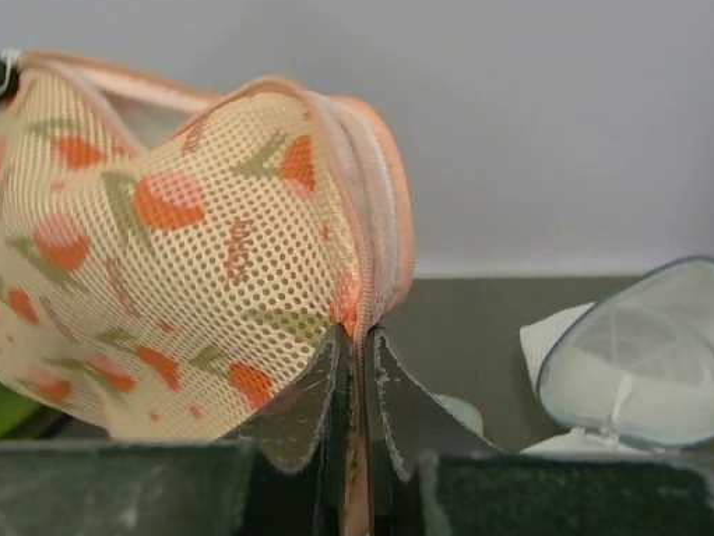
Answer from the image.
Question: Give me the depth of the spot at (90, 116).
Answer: Looks like 9.0 inches.

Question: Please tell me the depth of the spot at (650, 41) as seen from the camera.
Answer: Somewhere near 21.4 inches.

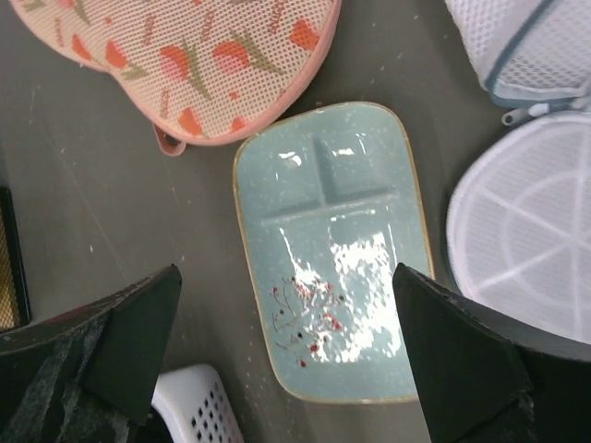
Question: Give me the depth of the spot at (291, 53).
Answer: Looks like 9.4 inches.

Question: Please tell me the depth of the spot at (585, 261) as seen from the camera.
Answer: Somewhere near 9.1 inches.

